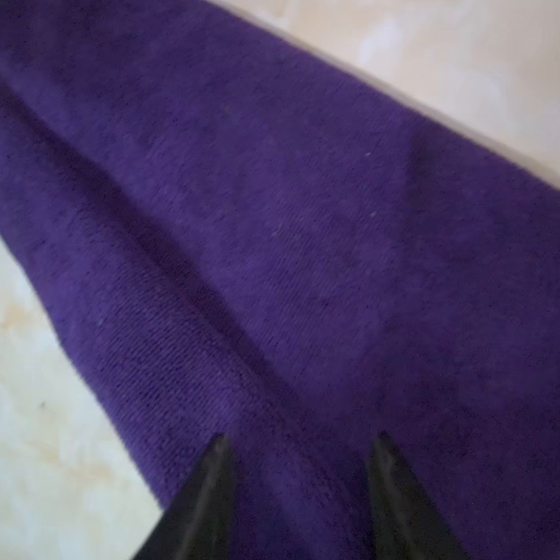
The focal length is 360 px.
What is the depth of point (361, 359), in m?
0.106
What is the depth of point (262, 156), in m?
0.122
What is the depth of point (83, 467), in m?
0.143
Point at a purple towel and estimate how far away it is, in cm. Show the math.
Pixel: (305, 277)
Edges: (166, 503), (387, 96)
Size in pixels = √((387 - 166)² + (503 - 96)²) = 463 px
Real size ≈ 13.4 cm
Distance = focal length · real size / size in pixels = 360 · 13.4 / 463 = 10.4 cm
